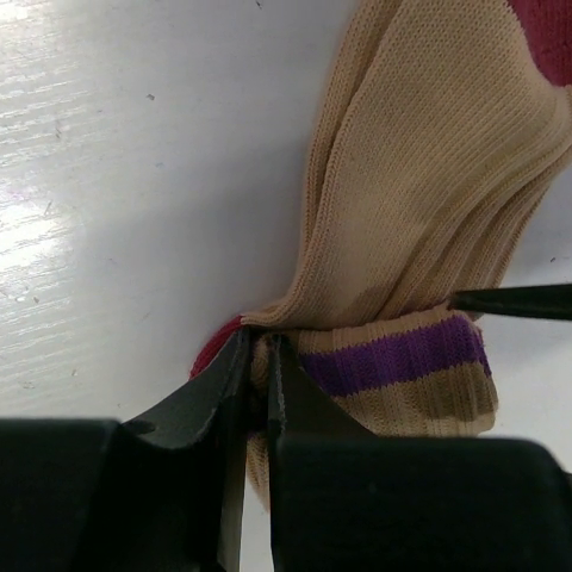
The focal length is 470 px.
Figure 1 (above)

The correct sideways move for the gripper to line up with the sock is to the right.
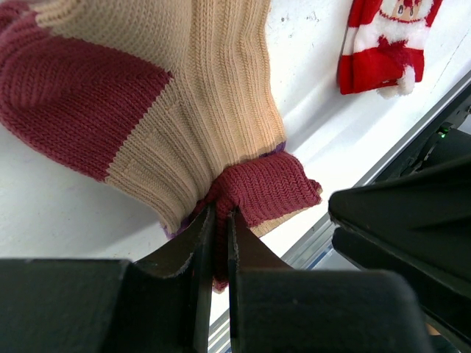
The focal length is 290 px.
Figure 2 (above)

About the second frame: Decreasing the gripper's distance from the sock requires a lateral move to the left.
